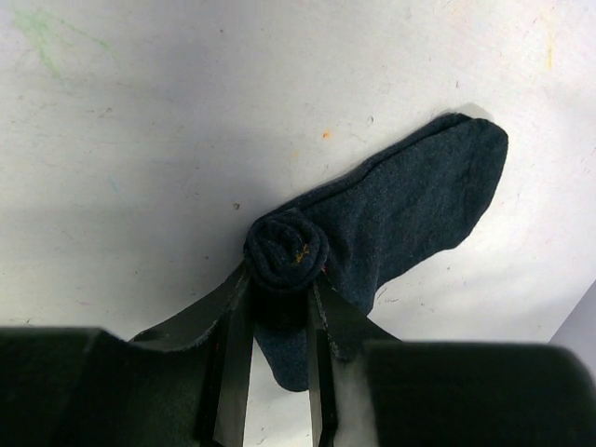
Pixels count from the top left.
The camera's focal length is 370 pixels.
**Question:** From the camera's view, which way should the tight roll located at (285, 250) not be slid if it is meant to get closer to the navy sock located at (409, 209) sideways: right or left? Answer in JSON.
**Answer:** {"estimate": "left"}

**Question:** A tight bounding box around the navy sock located at (409, 209) must grow to also include the tight roll located at (285, 250). Which side edge has to be pushed outward, the left or right one? Answer in JSON.
**Answer:** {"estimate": "left"}

